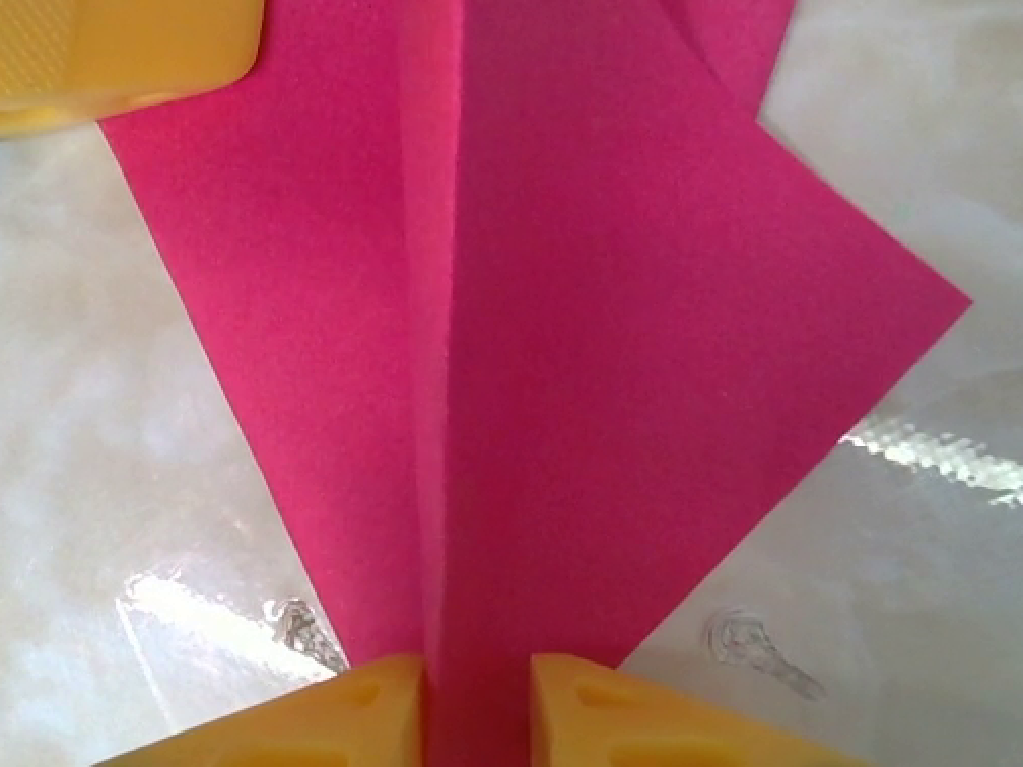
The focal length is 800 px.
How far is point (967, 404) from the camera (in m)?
0.082
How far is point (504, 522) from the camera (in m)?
0.092
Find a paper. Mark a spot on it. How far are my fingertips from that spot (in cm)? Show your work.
Where the fingertips would meet: at (483, 691), depth ≈ 9.3 cm
Paper: at (538, 321), depth ≈ 9.0 cm
Ahead = object depth - fingertip depth = 9.0 - 9.3 = -0.3 cm
Right of the fingertips ≈ 0.6 cm
Down from the fingertips ≈ -4.3 cm
Straight-line distance = sqrt(ahead^2 + right^2 + down^2) = sqrt((-0.3)^2 + 0.6^2 + (-4.3)^2) = 4.4 cm
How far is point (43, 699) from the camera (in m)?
0.110
